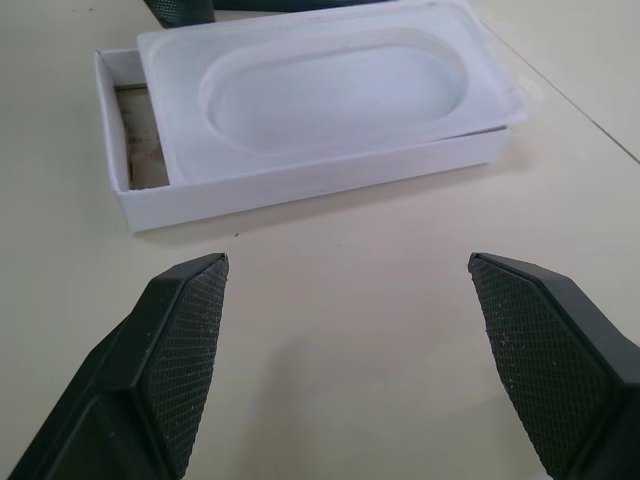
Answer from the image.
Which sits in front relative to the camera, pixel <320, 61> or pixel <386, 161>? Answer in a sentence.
Weighing pixel <320, 61> against pixel <386, 161> for camera distance, the nearer is pixel <386, 161>.
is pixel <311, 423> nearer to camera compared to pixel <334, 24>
yep
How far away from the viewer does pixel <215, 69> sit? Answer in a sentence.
The camera depth at pixel <215, 69> is 18.3 centimetres.
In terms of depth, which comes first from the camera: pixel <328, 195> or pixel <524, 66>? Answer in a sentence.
Between pixel <328, 195> and pixel <524, 66>, the lens is nearest to pixel <328, 195>.
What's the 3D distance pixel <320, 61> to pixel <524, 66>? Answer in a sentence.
Pixel <320, 61> and pixel <524, 66> sit about 14.8 centimetres from each other.
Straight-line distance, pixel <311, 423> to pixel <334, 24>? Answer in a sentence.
The distance of pixel <311, 423> from pixel <334, 24> is about 18.7 centimetres.
